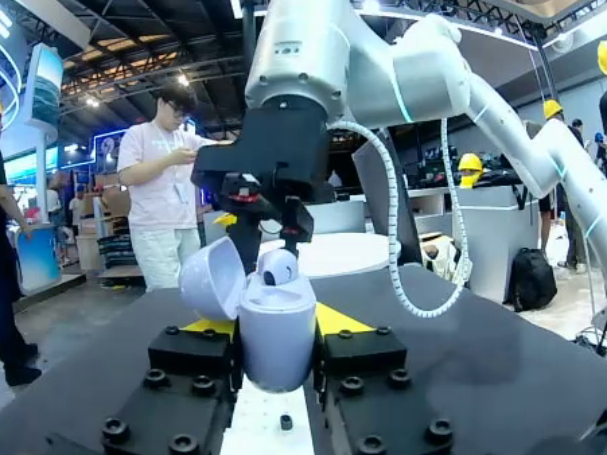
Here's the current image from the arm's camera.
farther from lens, pixel [477, 237] or pixel [93, 244]	pixel [93, 244]
camera proximity pixel [203, 86] vs pixel [199, 275]	pixel [199, 275]
depth at pixel [162, 115]	1.14 m
pixel [162, 115] distance from pixel [93, 244]	2.77 m
pixel [347, 217] z-depth	1.48 m
